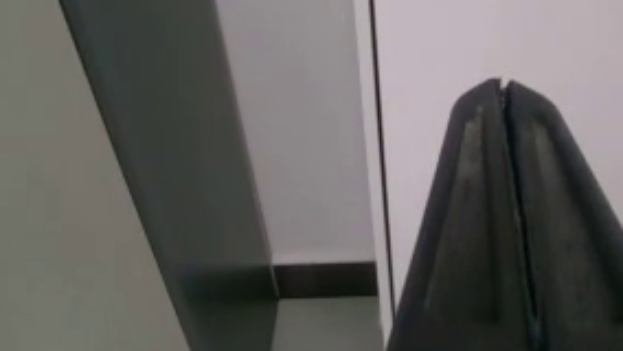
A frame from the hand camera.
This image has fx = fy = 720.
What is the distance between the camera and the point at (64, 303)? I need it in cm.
67 centimetres
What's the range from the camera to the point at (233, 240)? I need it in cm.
82 centimetres
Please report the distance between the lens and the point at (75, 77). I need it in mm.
508 millimetres
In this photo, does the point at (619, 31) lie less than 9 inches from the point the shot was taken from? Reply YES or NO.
NO
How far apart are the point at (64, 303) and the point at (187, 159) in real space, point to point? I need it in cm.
16 centimetres
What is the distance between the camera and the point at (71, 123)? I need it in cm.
53 centimetres
